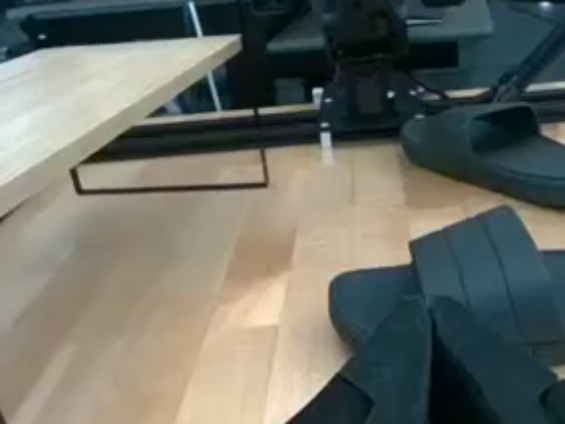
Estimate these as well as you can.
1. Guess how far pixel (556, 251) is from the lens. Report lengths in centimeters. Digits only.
38.9
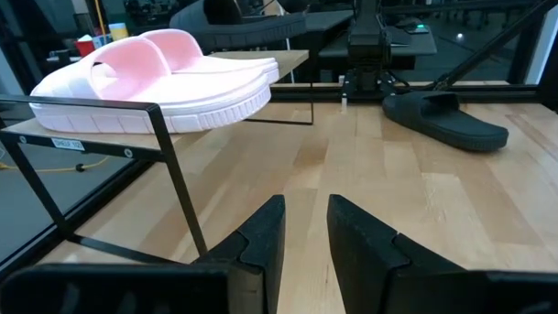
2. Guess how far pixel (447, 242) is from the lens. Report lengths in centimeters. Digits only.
30.8
